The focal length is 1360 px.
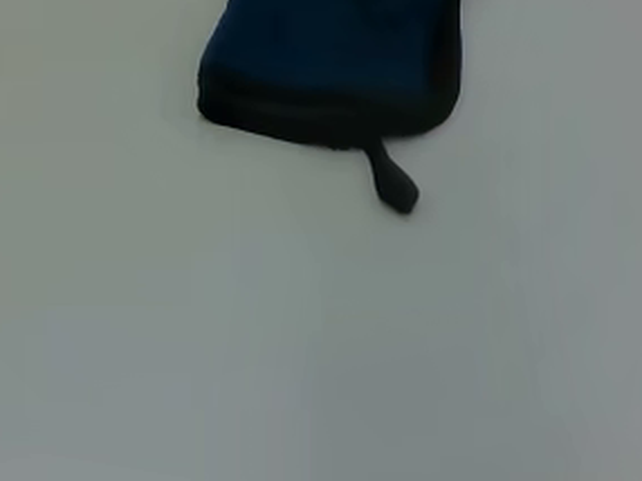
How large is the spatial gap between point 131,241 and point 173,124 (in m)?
0.060

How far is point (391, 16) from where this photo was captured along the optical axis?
1.965 ft

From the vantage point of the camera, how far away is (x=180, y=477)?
49.4 centimetres

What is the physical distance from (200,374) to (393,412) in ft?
0.241

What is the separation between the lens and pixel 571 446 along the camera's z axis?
514mm

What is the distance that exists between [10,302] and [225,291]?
0.085m

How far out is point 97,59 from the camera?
591 millimetres

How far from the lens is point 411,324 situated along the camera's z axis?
0.535 m

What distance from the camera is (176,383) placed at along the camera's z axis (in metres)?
0.514

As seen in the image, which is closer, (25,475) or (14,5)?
(25,475)

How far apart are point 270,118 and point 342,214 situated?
0.052m

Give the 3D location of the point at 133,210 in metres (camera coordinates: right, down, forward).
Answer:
(-0.076, -0.012, 0.552)

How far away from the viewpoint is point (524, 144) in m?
0.583

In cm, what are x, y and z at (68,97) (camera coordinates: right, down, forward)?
(-10.8, -6.2, 58.0)

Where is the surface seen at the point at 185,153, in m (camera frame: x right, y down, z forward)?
(-0.057, -0.036, 0.569)

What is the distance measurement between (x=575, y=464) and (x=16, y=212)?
0.237 meters

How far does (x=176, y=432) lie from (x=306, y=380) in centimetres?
5.3

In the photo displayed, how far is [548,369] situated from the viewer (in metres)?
0.529

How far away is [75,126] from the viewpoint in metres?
0.571
